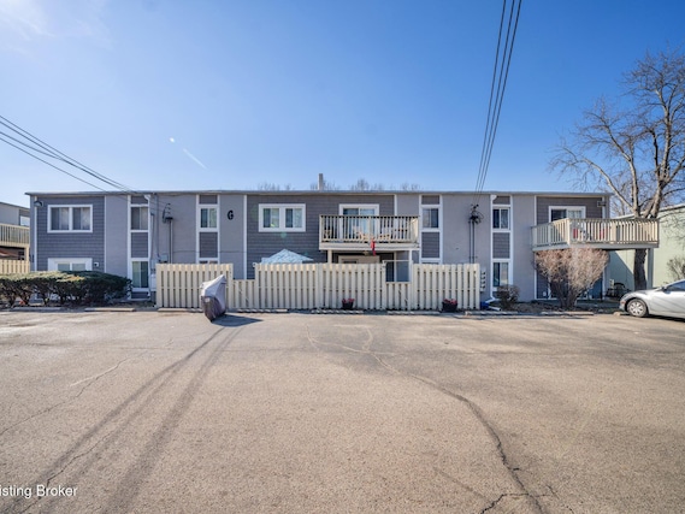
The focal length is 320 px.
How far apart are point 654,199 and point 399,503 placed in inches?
768

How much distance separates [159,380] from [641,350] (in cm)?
853

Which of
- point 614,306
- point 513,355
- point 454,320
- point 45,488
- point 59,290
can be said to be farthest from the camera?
point 614,306

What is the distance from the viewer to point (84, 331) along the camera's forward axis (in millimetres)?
7353

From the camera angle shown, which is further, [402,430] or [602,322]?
[602,322]

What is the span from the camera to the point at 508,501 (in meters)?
2.20

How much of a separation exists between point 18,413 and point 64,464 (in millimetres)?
1494

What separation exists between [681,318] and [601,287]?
7.58 meters

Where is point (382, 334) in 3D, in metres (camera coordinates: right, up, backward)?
(0.91, -1.82, -7.65)

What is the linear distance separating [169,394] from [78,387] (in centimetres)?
131

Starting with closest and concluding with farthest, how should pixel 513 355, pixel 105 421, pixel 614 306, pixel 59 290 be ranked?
pixel 105 421 < pixel 513 355 < pixel 59 290 < pixel 614 306

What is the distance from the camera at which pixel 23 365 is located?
4830 mm

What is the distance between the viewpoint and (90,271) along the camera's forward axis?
47.7 feet

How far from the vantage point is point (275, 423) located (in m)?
3.22

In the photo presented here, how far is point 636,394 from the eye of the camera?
14.0ft

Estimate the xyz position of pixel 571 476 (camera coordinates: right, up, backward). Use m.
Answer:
(1.73, -1.66, -2.53)

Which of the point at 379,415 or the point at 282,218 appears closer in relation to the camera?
the point at 379,415

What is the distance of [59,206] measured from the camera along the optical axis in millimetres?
16127

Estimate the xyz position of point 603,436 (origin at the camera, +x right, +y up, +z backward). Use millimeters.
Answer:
(2457, -1696, -3169)

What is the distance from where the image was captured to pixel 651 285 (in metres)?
19.1

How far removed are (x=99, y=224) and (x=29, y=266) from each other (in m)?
4.51

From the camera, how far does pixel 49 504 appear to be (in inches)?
78.8

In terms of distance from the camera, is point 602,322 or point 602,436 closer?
point 602,436
